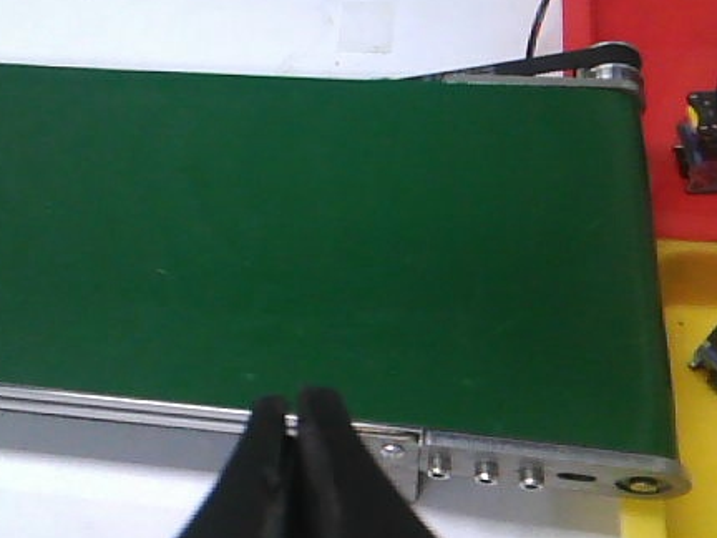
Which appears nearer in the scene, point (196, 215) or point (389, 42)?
point (196, 215)

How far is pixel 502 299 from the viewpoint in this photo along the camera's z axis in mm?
288

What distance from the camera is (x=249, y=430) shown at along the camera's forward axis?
0.100m

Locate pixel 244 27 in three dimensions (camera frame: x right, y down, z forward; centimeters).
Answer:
(-6.5, -13.9, 46.2)

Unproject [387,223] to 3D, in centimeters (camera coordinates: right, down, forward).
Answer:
(1.1, -1.7, 30.6)

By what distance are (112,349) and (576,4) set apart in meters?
0.287

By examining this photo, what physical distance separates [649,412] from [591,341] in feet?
0.092

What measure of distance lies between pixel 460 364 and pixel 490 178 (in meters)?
0.078

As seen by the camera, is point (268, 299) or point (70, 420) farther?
point (70, 420)

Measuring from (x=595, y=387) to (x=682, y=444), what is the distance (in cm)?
8.3

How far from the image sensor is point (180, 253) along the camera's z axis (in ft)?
0.988

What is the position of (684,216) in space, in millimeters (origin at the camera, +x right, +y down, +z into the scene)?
(145, -24, 382)

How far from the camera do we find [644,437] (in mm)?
262

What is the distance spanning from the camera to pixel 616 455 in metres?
0.259

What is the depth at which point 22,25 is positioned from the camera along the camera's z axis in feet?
1.541

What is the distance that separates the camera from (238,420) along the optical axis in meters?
0.269

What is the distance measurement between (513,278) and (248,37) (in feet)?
0.800

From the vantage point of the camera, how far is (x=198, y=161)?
12.71 inches

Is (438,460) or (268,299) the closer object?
(438,460)

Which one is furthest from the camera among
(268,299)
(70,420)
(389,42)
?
(389,42)

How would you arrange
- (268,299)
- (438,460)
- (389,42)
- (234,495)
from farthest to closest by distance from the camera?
(389,42), (268,299), (438,460), (234,495)

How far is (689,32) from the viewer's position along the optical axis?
0.444 meters

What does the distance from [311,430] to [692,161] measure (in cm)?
32.4
